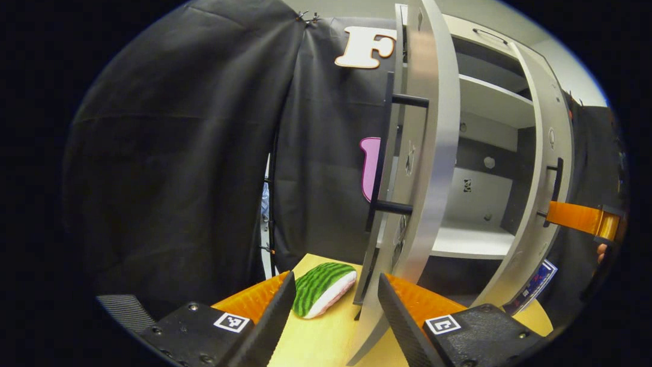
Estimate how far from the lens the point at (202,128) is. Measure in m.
About 0.40 meters
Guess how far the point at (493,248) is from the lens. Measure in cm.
About 30 centimeters
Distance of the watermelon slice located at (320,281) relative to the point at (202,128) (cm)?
About 57 centimeters
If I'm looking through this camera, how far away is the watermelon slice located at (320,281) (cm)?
About 49 centimeters
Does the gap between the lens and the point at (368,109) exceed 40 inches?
No
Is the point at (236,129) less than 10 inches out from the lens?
No
